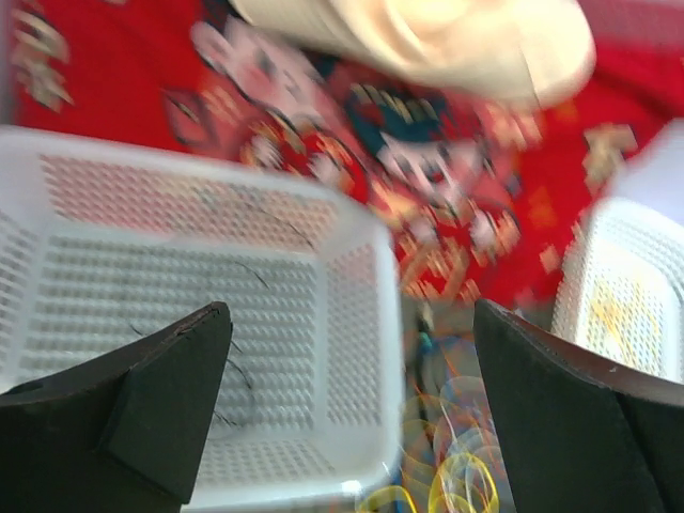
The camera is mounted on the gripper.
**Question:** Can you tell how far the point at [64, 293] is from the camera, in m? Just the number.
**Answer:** 0.373

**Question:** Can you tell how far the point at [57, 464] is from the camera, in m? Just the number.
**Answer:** 0.064

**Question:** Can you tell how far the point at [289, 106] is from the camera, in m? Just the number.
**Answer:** 0.340

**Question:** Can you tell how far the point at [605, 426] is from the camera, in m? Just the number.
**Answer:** 0.070

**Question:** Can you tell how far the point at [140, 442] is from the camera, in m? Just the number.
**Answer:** 0.087

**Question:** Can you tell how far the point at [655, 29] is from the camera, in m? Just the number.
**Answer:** 0.352

